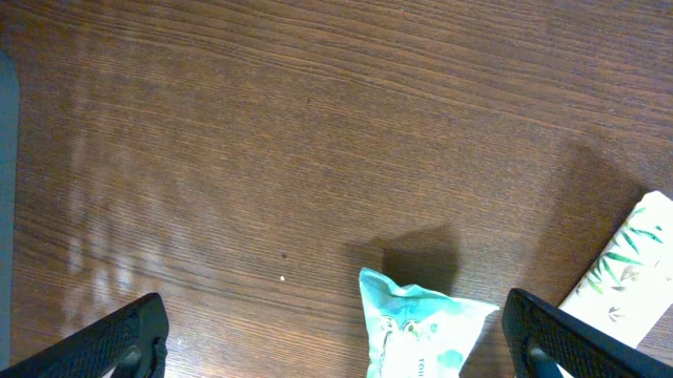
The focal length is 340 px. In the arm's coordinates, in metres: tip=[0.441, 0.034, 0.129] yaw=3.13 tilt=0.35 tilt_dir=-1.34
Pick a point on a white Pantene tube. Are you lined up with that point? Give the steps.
White Pantene tube: at (620, 298)
Going straight down, the gripper lands at: (353, 216)
Error right in the picture ≈ 0.147 m
Error up in the picture ≈ -0.034 m
Picture right, in the arm's axes = (cos(yaw), sin(yaw)) = (cos(3.13), sin(3.13)) = (-1.000, 0.012)
Picture up, in the arm's axes = (-sin(yaw), cos(yaw)) = (-0.012, -1.000)
Move = error right · picture right + error up · picture up = 0.147 · (-1.000, 0.012) + (-0.034) · (-0.012, -1.000) = (-0.147, 0.036) m
Target = tip + move = (0.441, 0.034) + (-0.147, 0.036) = (0.294, 0.070) m
Distance to move = √((-0.147)² + 0.036²) = 0.151 m
Lined up (within 0.02 m)? 0.151 ≥ 0.02, so no
